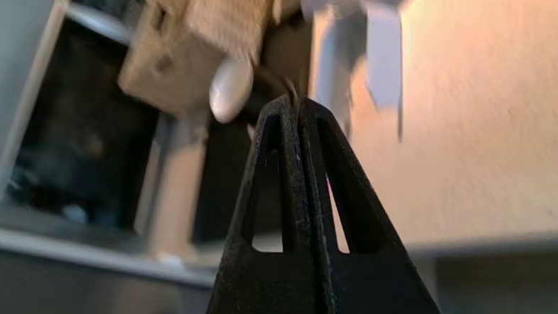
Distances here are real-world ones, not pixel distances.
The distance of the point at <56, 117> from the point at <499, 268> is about 113.1 cm.
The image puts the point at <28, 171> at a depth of 80.8 cm.
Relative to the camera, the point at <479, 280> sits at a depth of 127.7 cm.
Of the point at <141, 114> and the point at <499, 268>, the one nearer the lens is the point at <141, 114>.
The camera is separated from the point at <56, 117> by 84.2 cm.
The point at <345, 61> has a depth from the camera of 60.8 cm.
